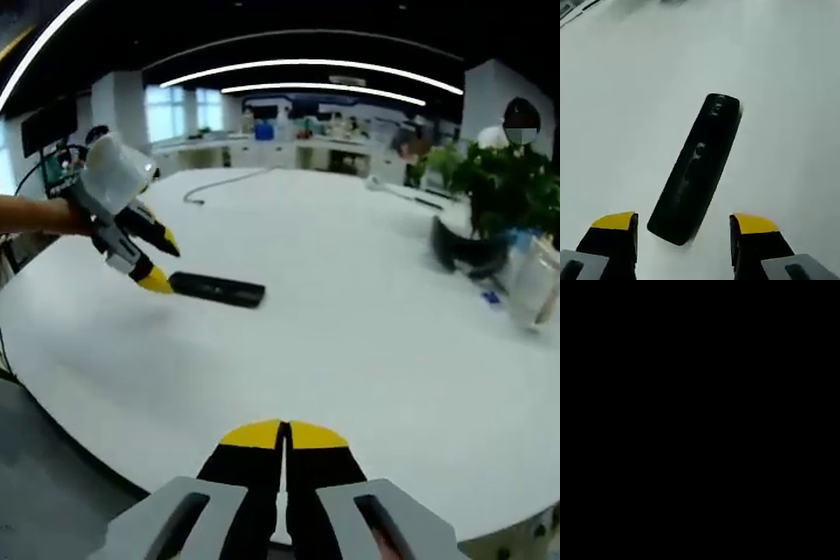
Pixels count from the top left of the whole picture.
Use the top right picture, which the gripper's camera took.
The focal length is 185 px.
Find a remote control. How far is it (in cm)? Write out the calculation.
Pixel: (694, 168)
Endpoints: (677, 159), (720, 178)
Apparent size = √((720 − 677)² + (178 − 159)²) = 47 px
Actual size ≈ 4.4 cm
Depth = focal length × actual size / apparent size = 185 × 4.4 / 47 = 17.3 cm
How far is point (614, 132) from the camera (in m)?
0.219
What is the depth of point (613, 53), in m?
0.317
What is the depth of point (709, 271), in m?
0.121
